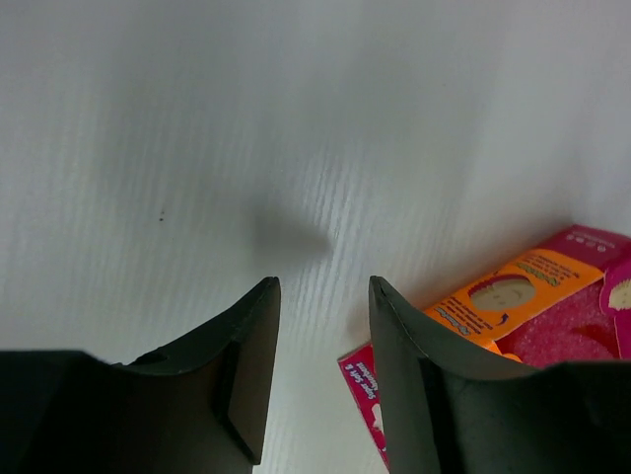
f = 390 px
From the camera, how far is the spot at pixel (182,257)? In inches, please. 6.0 in
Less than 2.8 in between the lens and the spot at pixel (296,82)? no
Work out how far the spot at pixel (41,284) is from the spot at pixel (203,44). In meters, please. 0.104 m
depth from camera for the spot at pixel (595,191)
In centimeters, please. 21.3 cm
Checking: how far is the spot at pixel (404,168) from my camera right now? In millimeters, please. 172 mm
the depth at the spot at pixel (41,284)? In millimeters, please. 138 mm
